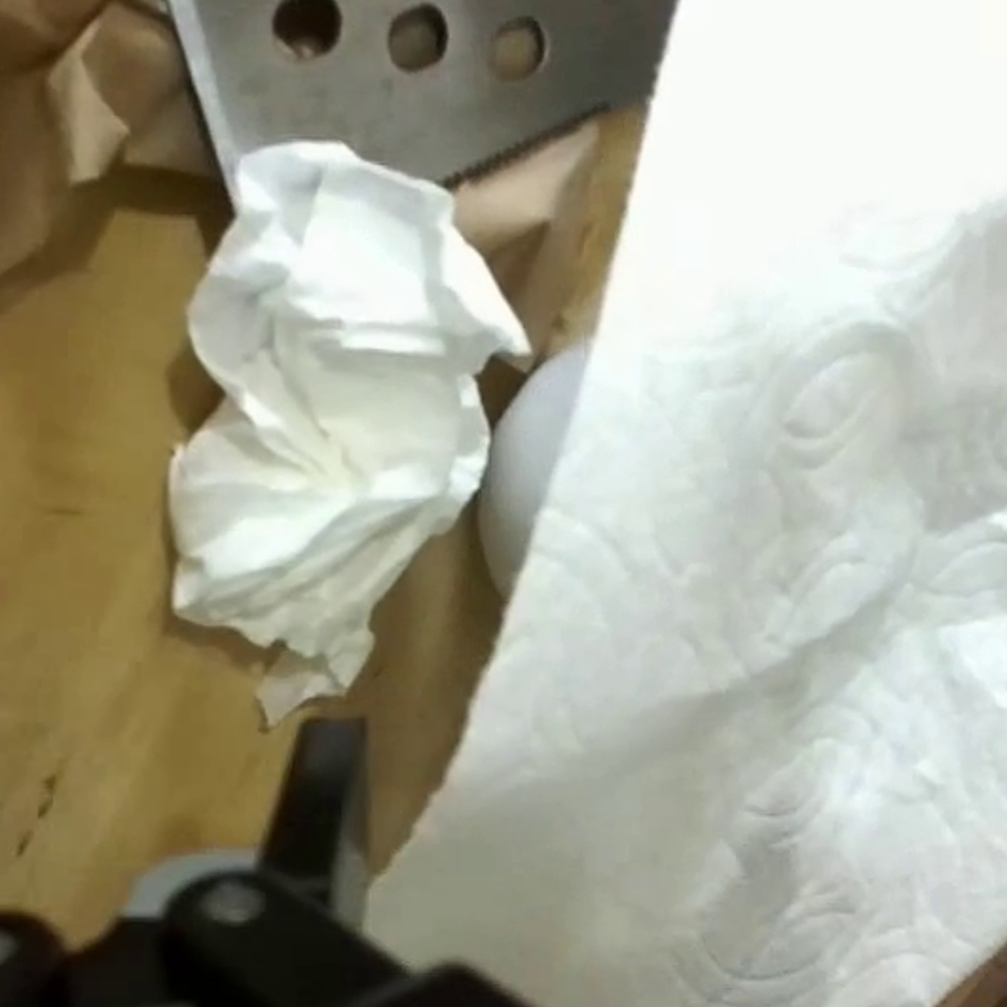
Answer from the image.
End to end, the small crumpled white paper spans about 88 mm.
